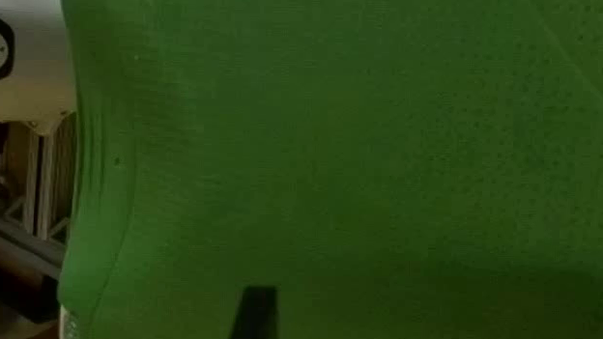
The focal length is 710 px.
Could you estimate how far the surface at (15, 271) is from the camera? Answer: 0.859 m
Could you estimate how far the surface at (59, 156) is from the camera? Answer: 0.767 m
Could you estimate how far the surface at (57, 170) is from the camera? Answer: 0.771 m
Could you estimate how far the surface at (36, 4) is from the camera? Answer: 0.663 m
